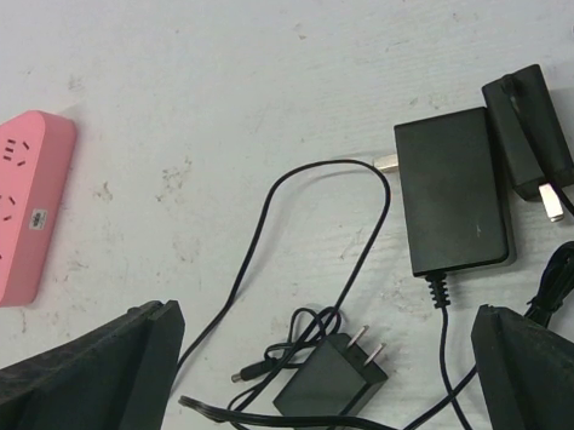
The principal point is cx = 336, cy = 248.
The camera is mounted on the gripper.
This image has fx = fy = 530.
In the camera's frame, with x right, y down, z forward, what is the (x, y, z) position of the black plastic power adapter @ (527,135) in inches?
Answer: (3.2, -1.9, 8.7)
